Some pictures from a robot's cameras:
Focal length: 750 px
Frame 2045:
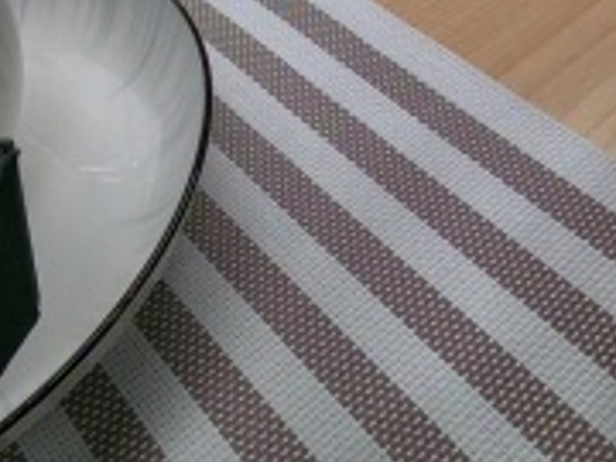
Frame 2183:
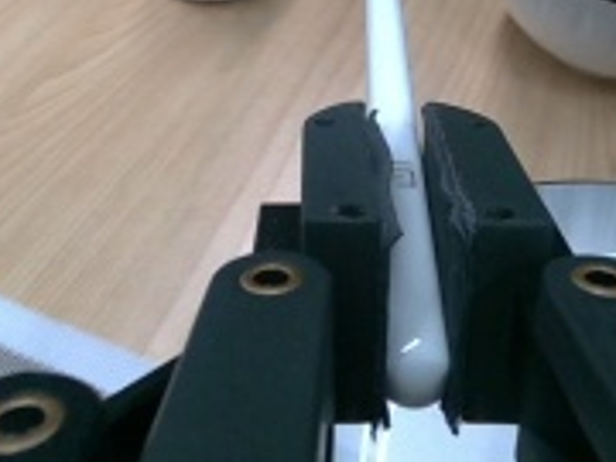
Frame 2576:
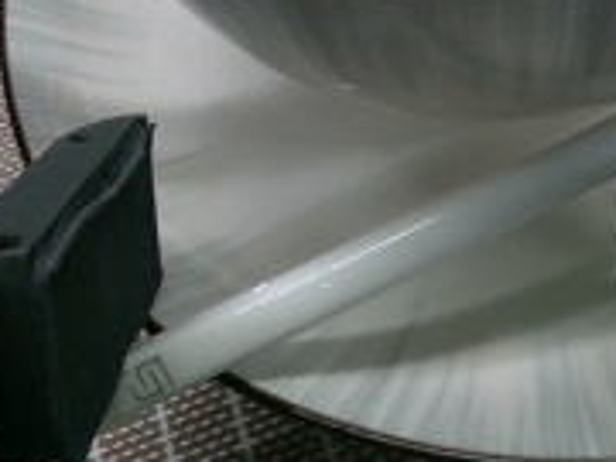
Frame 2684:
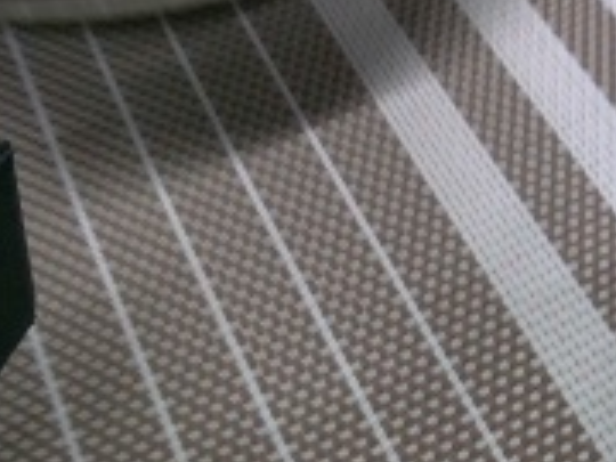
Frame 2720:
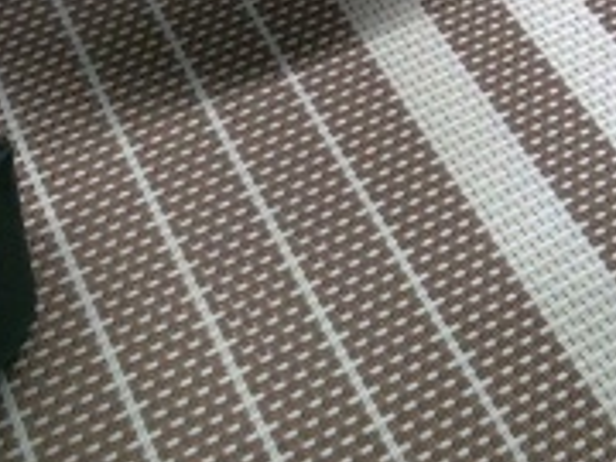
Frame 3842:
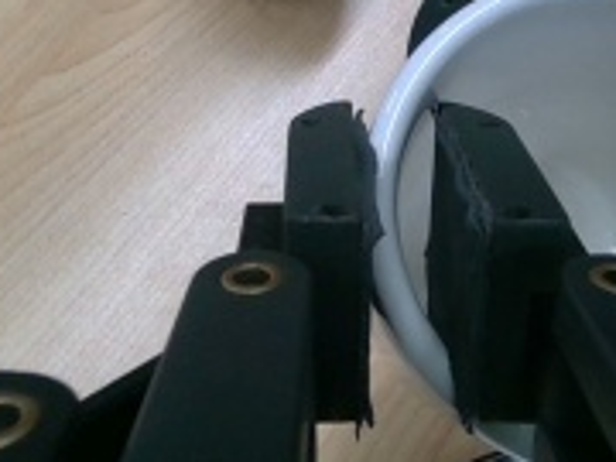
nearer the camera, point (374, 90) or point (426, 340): Point (426, 340)
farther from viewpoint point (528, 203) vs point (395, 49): Point (395, 49)
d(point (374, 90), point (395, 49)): 1.8 cm
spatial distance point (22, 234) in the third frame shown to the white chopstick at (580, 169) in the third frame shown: 5.8 cm
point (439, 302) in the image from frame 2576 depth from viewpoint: 10.9 cm
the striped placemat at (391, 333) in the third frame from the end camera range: 10.8 cm
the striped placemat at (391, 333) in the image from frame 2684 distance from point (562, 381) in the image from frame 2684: 2.5 cm
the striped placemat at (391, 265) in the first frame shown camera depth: 17.6 cm
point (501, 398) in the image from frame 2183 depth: 8.7 cm
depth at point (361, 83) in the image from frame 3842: 25.7 cm
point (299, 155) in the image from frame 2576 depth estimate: 13.2 cm
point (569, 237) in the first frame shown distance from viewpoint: 17.4 cm
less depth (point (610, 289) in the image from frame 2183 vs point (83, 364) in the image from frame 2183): Point (610, 289) in the image from frame 2183
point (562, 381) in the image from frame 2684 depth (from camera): 10.4 cm
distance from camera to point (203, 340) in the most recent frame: 6.7 cm
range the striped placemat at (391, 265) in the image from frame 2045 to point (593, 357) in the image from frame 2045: 4.9 cm
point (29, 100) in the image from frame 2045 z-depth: 21.5 cm
